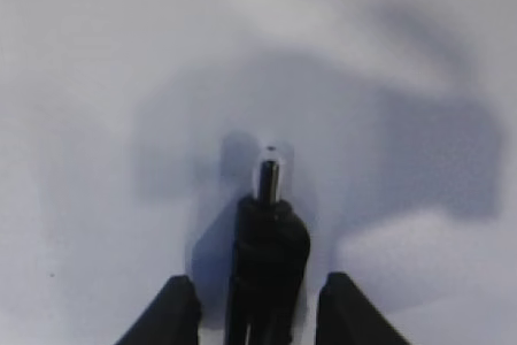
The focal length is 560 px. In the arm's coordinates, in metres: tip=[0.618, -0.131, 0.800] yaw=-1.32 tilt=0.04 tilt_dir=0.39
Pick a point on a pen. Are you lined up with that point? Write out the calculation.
Pen: pixel (259, 299)
Where the gripper would land: (254, 291)
Offset right in the image ≈ 0.000 m
Offset up in the image ≈ 0.001 m
Image right, in the arm's axes = (cos(yaw), sin(yaw)) = (cos(-1.32), sin(-1.32)) = (0.248, -0.969)
Image up, in the arm's axes = (-sin(yaw), cos(yaw)) = (0.969, 0.248)
Move = offset right × image right + offset up × image up = 0.000 × (0.248, -0.969) + 0.001 × (0.969, 0.248) = (0.001, 0.000) m
Target = tip + move = (0.618, -0.131) + (0.001, 0.000) = (0.619, -0.131) m
Length of the move = √(0.001² + 0.000²) = 0.001 m
Lined up (within 0.02 m)? 0.001 < 0.02, so yes
